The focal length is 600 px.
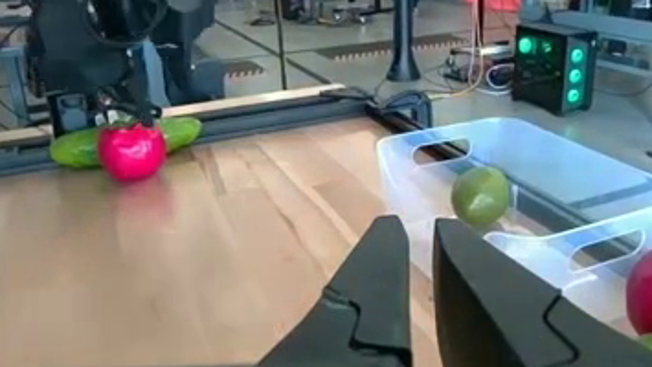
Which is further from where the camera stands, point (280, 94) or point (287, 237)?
point (280, 94)

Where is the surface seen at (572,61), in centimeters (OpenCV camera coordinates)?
(135.5, -67.1, 317.0)

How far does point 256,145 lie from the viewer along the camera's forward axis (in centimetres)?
72.4

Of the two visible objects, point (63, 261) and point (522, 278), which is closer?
point (522, 278)

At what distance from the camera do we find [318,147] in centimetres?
70.4

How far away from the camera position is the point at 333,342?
0.209ft

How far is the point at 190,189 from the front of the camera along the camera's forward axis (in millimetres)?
613

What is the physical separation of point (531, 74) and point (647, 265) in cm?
332.4

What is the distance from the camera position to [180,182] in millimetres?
635

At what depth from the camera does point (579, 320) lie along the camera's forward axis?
0.226 ft

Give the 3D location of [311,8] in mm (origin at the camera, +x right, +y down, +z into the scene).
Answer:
(-128, -1605, 5397)

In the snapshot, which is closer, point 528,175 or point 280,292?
point 280,292

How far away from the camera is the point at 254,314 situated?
1.356ft

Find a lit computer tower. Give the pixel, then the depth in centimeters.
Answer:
[553, 65], 326.3 centimeters

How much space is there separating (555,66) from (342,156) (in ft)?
9.654

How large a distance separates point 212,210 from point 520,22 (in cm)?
327.6

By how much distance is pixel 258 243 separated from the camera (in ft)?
1.652

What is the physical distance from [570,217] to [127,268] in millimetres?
353
